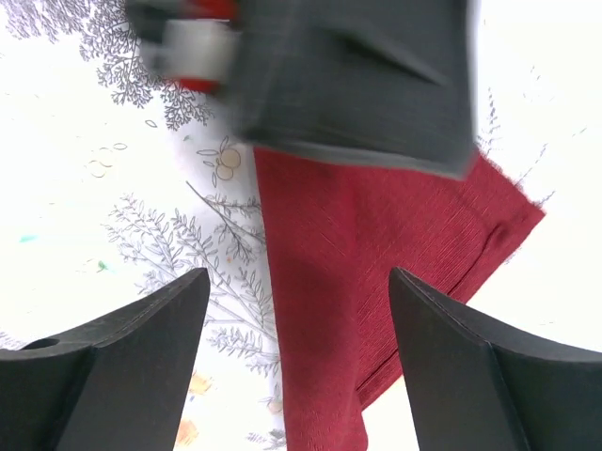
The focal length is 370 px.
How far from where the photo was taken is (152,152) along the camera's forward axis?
0.594ft

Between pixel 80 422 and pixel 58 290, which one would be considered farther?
pixel 58 290

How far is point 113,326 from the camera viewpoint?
87 mm

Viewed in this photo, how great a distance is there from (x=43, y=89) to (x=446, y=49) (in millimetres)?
178

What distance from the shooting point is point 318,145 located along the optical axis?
0.070 metres

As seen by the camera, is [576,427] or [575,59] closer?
[576,427]

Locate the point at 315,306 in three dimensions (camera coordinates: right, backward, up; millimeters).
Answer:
(7, -171, -36)

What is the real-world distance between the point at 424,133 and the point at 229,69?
0.180 feet

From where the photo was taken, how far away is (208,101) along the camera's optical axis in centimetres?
17.5

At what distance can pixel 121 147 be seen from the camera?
18.0 centimetres

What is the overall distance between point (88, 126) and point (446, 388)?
0.186 metres

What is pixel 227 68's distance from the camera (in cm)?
6.7

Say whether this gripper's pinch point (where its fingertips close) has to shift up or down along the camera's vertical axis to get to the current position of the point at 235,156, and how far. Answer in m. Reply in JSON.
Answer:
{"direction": "up", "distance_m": 0.056}

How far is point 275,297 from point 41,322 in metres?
0.134

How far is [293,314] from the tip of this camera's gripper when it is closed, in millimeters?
33

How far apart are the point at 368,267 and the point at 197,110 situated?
0.119 metres

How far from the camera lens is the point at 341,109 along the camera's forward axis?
0.259ft

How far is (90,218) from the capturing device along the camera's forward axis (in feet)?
0.619

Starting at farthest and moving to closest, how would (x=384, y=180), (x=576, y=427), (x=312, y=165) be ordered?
(x=384, y=180), (x=312, y=165), (x=576, y=427)

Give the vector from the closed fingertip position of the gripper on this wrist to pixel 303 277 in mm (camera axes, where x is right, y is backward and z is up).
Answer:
(2, -20, -3)

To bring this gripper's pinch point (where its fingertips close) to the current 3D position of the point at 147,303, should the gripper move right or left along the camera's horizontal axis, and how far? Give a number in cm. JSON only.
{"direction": "left", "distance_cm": 4.2}

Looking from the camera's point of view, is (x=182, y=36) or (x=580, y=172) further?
(x=580, y=172)

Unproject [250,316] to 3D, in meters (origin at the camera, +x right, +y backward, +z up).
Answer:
(-0.028, -0.207, -0.048)

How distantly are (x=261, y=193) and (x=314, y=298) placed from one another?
0.054m

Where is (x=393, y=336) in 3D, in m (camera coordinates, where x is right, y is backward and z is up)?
(0.054, -0.214, -0.062)

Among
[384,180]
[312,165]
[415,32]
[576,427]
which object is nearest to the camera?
[576,427]

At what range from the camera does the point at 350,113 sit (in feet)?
0.265
